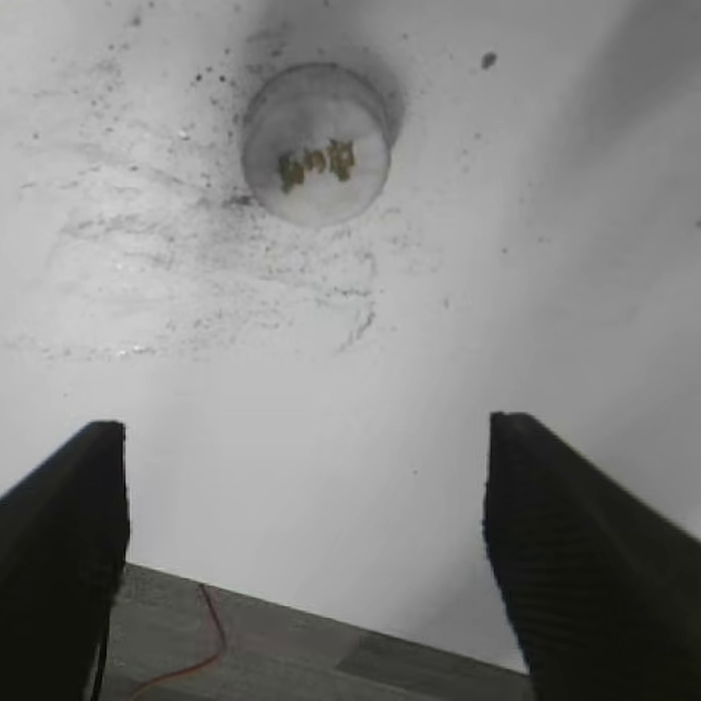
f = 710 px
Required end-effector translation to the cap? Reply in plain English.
Getting the fingertips onto the cap requires moving 2 mm right, 49 mm up and 36 mm forward.
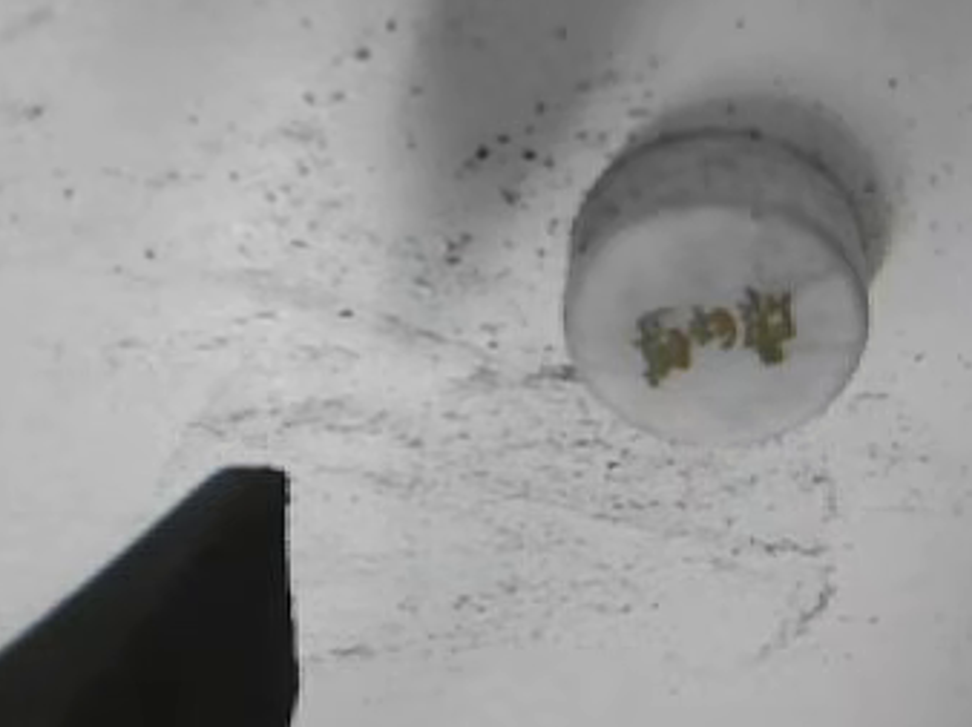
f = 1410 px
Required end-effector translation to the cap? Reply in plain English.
Getting the fingertips onto the cap requires moving 6 mm right, 20 mm up and 16 mm forward.
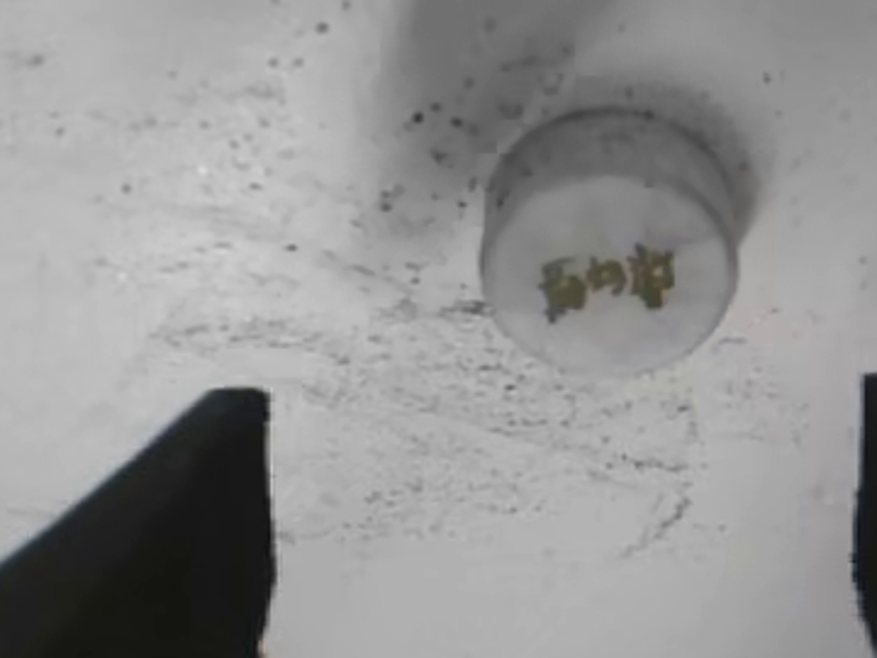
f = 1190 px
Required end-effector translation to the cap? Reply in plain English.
Getting the fingertips onto the cap requires moving 5 mm right, 19 mm up and 16 mm forward.
